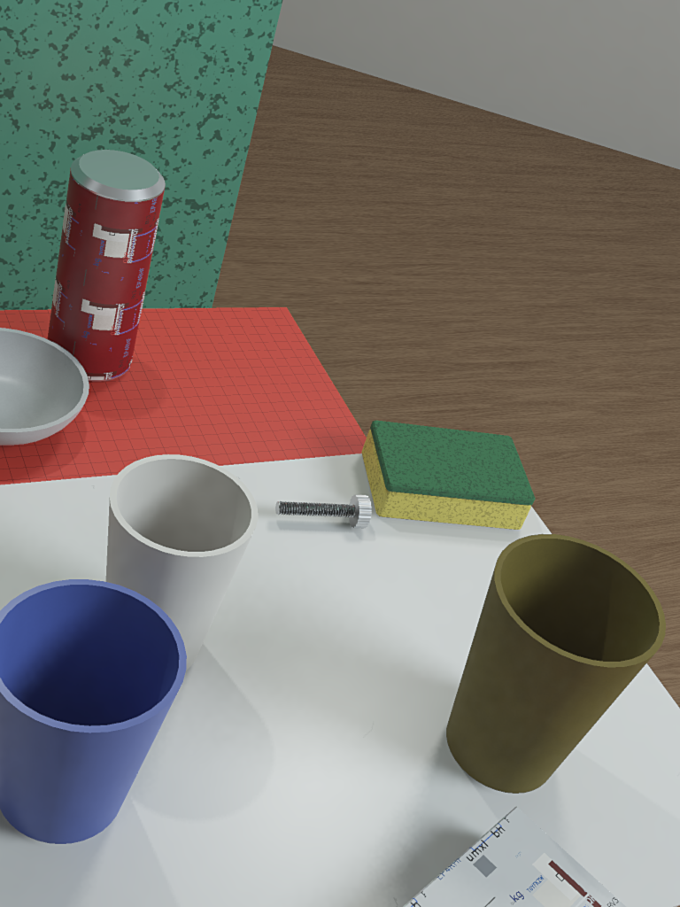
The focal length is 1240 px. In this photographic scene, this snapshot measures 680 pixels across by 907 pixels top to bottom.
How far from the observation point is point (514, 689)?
1.804ft

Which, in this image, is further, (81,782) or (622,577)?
(622,577)

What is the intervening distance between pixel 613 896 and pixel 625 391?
182.5 centimetres

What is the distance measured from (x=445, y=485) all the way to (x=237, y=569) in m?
0.14

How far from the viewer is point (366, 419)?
6.585 feet

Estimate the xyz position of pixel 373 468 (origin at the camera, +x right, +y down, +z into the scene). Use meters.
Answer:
(0.020, 0.009, 0.746)

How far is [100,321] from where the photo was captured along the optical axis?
72.9 centimetres

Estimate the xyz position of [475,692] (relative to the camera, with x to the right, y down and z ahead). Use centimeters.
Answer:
(6.3, 11.1, 57.5)

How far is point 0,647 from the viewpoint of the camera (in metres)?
0.49

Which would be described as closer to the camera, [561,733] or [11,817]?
[11,817]

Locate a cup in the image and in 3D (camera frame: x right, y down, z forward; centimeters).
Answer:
(537, 681), at (8.6, 9.9, 53.9)

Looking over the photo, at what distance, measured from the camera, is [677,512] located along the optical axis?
6.667 feet

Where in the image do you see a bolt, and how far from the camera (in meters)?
(351,510), 0.711 meters

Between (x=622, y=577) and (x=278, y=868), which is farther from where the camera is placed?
(x=622, y=577)

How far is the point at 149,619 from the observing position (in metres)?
0.51

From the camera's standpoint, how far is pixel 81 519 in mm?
666

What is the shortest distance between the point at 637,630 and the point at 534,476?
144.3 centimetres

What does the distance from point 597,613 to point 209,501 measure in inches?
7.61

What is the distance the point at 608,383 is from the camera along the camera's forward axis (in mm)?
2290
